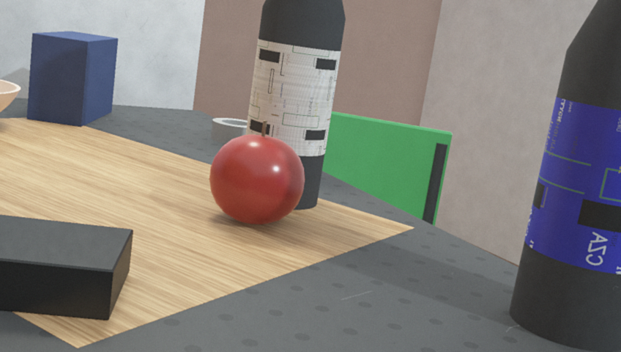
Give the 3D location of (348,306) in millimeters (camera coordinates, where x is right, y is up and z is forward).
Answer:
(19, -64, 355)

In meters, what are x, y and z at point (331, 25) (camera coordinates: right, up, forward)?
(0.014, 0.103, 0.494)

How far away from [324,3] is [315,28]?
0.019m

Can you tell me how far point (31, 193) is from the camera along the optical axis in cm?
46.1

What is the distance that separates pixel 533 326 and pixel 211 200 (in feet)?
0.798

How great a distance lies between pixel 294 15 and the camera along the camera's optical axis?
485mm

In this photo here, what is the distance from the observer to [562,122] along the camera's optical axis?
0.344m

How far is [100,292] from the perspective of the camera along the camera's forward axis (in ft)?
0.972

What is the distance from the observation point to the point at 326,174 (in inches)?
25.72

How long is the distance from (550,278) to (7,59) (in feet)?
2.343

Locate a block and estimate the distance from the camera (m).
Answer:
(71, 77), 0.689 m

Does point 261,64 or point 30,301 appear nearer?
point 30,301

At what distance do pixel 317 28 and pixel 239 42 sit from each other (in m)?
3.117

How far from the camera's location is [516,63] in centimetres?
372.5

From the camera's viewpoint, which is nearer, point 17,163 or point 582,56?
point 582,56

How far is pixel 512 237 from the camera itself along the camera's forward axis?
3740 millimetres

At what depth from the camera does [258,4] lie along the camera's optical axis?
3538 millimetres

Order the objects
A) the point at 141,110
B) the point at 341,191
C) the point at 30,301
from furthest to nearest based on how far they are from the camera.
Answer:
the point at 141,110
the point at 341,191
the point at 30,301
